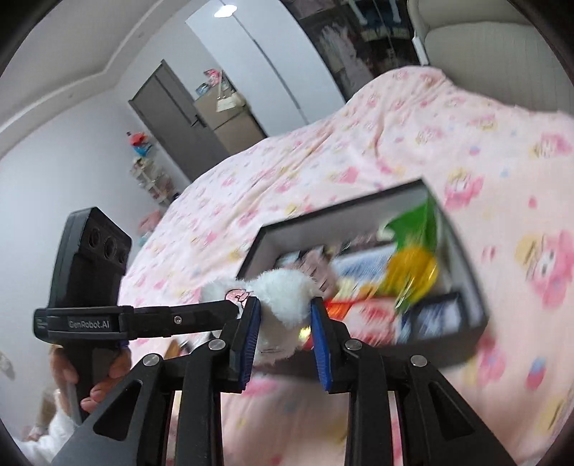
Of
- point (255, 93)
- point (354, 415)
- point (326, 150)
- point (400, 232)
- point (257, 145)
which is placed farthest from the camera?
point (255, 93)

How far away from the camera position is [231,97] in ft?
5.13

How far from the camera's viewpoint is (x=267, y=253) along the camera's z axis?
0.40 m

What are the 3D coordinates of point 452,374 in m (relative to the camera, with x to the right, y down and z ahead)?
(0.185, 0.142, 0.158)

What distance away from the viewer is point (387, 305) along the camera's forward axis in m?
0.23

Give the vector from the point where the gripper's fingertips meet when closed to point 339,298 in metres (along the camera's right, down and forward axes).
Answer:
(0.073, 0.033, 0.151)

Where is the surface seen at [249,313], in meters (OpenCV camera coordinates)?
(-0.016, 0.031, 0.099)

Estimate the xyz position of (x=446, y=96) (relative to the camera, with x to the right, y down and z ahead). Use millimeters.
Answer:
(502, -460, 426)

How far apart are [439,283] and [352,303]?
113mm

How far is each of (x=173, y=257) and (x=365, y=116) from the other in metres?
0.93

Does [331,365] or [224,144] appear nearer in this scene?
[331,365]

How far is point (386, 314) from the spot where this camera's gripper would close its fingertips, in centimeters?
15.7

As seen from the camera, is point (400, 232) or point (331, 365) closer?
point (331, 365)

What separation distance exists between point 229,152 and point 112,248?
218.7 centimetres

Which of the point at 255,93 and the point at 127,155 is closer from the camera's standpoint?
the point at 255,93

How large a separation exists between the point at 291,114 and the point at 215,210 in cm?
127.1

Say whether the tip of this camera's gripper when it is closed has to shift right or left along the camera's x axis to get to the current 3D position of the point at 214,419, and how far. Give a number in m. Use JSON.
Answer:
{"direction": "left", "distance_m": 0.020}

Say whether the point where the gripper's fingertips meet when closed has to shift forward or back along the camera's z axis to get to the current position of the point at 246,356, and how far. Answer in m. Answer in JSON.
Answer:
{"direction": "back", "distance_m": 0.054}

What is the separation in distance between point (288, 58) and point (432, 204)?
1791mm

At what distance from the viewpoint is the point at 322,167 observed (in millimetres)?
647

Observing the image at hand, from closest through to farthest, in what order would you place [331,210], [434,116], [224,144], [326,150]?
[331,210], [434,116], [326,150], [224,144]

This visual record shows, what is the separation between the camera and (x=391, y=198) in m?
0.30

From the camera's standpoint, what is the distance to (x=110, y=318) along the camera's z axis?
8.6 cm

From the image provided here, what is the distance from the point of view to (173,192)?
8.200 ft

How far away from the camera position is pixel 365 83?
1342 mm

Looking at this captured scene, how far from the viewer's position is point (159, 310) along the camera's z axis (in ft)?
0.36

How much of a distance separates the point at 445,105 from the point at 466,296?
58.7 centimetres
